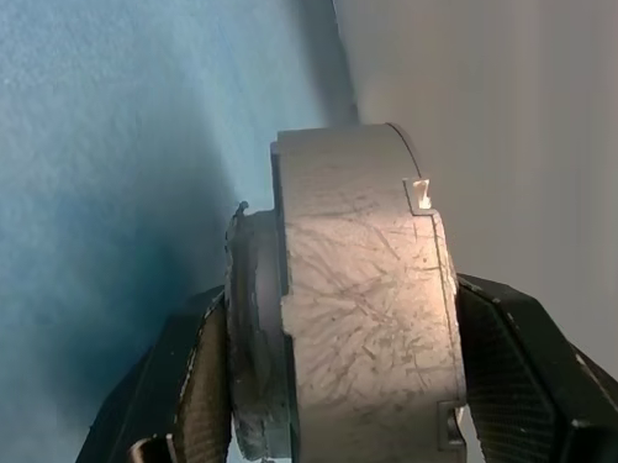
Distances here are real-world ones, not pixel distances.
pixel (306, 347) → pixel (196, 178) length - 10 cm
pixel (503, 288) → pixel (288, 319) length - 4 cm
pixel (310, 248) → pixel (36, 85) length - 7 cm
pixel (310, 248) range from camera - 8 cm
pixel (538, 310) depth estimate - 8 cm
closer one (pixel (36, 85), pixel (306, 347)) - pixel (306, 347)
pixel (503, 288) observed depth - 9 cm
